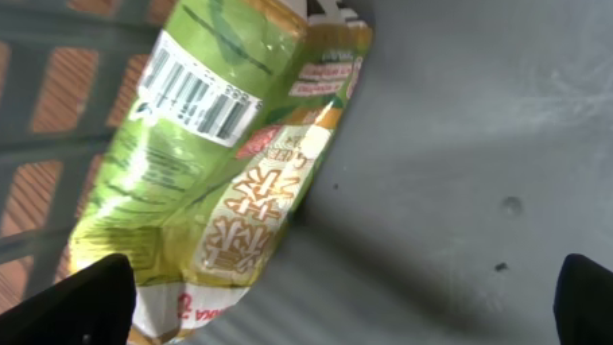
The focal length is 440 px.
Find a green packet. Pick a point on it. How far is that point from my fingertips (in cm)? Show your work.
Where the fingertips would meet: at (332, 279), depth ≈ 9.5 cm
Green packet: at (210, 163), depth ≈ 13.0 cm
Forward = object depth - fingertip depth = 13.0 - 9.5 = 3.5 cm
Right of the fingertips ≈ -3.6 cm
Down from the fingertips ≈ -2.2 cm
Straight-line distance = √(forward² + right² + down²) = √(3.5² + (-3.6)² + (-2.2)²) = 5.5 cm
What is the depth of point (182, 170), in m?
0.13
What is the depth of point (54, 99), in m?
0.12
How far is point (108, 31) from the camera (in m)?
0.12
